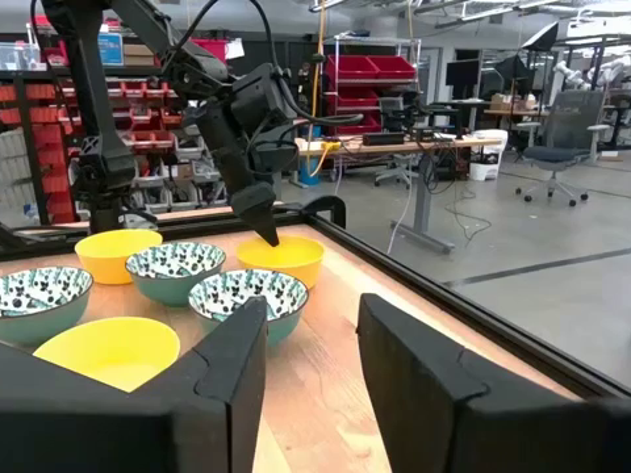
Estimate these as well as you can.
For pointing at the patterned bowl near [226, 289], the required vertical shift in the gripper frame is down.
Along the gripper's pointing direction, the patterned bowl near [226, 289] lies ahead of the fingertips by 32cm.
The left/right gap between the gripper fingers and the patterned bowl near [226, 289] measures 6cm to the left.
